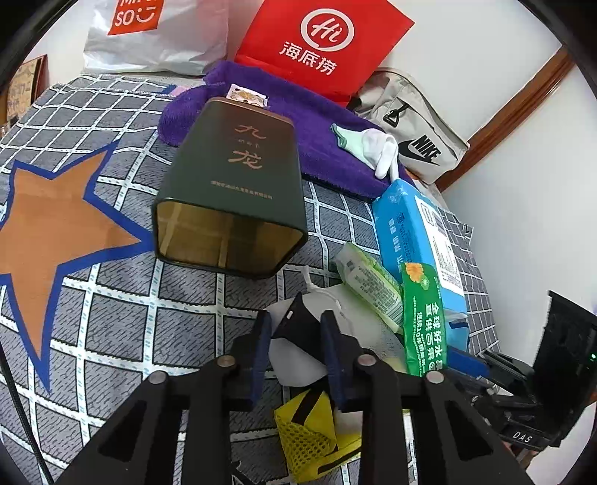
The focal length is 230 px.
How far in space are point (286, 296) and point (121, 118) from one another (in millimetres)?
245

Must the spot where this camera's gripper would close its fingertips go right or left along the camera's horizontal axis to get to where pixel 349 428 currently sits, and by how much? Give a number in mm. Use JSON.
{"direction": "right", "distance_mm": 32}

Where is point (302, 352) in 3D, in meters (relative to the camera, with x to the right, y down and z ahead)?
(0.004, 0.050, 0.116)

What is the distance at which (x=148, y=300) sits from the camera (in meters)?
0.113

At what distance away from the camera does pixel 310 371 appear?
0.371ft

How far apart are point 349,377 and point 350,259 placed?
0.090m

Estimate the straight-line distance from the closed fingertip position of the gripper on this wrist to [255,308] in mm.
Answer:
30

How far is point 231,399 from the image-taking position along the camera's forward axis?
0.064 meters

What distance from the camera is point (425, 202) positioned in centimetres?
24.1

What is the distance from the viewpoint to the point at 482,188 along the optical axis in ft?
1.718

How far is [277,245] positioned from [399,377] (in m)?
0.088

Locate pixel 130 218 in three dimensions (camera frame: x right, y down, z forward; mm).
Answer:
(-111, -27, 124)

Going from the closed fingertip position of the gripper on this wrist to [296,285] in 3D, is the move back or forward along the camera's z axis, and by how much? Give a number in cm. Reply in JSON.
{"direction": "forward", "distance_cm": 3.9}

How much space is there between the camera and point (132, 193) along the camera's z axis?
0.129 m

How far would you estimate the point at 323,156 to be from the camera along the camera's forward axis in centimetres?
21.1

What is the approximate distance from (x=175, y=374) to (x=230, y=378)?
0.056 meters

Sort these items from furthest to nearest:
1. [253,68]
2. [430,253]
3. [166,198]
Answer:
1. [253,68]
2. [430,253]
3. [166,198]

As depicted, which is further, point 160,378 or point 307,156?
point 307,156

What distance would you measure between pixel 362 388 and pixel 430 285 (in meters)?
0.120

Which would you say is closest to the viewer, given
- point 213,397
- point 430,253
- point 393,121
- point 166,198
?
point 213,397

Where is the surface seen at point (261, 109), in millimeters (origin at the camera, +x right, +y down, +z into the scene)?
(-27, -121, 154)

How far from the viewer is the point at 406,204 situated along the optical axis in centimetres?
21.8

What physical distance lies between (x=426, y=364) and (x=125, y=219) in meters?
0.231

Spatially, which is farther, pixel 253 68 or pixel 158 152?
pixel 253 68

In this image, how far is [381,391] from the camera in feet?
0.198

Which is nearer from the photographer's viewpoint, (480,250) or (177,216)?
(177,216)

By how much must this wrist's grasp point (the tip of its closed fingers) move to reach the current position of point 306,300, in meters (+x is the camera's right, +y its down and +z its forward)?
(0.007, -0.011, 0.000)
